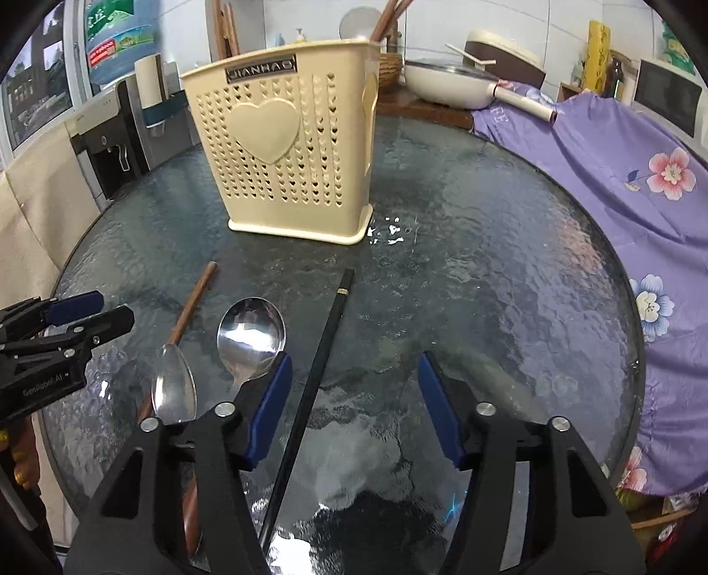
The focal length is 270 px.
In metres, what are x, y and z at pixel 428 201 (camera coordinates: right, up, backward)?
(0.079, 0.088, -0.271)

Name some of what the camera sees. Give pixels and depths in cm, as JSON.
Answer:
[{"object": "cream utensil holder", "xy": [291, 151], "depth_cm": 16.8}, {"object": "nameplate", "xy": [260, 70], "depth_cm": 12.2}]

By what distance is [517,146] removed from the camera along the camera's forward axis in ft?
1.763

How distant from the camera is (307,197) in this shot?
197 mm

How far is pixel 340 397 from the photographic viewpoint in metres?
0.143

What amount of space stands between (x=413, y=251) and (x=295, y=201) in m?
0.104

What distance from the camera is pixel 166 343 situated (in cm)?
16.2

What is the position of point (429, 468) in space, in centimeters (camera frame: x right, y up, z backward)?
(3.9, -9.5, -11.5)

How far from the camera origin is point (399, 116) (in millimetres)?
519

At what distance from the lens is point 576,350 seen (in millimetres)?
151

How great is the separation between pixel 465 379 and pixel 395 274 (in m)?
0.093

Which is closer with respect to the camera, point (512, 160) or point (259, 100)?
point (259, 100)

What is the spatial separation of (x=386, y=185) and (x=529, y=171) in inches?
10.65

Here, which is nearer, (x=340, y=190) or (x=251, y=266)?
(x=340, y=190)

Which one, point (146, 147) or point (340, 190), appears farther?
point (146, 147)

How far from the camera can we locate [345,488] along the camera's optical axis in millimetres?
109

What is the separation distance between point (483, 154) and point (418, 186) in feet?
0.652

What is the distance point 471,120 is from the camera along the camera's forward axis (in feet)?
1.906
